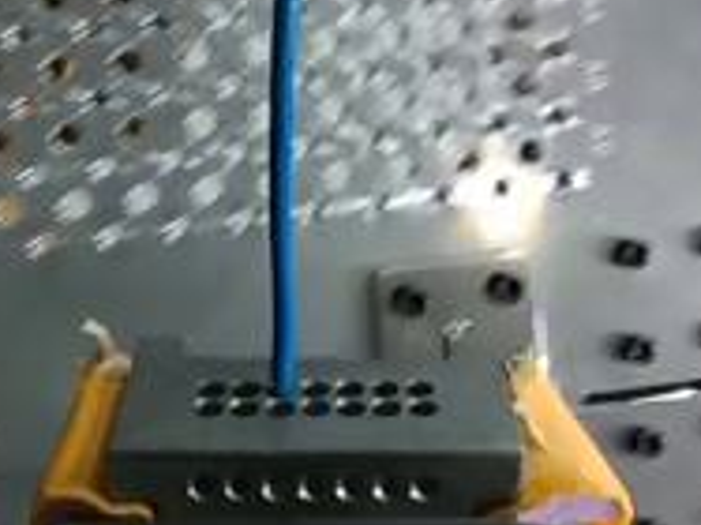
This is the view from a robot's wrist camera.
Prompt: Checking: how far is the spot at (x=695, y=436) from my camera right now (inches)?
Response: 14.6

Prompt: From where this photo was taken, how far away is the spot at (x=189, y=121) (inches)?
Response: 13.1

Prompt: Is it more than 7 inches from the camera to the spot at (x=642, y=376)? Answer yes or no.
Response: yes

